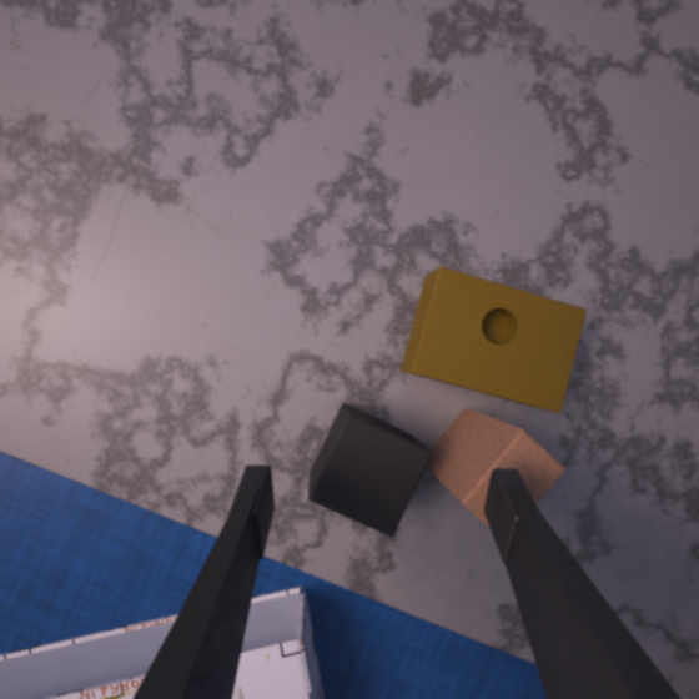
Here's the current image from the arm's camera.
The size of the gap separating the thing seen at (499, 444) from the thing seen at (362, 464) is 1.0 centimeters.
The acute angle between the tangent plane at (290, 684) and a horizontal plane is 0°.
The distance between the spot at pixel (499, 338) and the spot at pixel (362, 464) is 8.6 centimeters.
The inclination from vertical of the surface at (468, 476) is 0°.
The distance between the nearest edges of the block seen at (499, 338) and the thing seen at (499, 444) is 0.9 centimeters.
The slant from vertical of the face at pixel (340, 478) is 90°.
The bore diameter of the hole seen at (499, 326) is 1.6 centimeters.
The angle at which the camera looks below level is 85°.
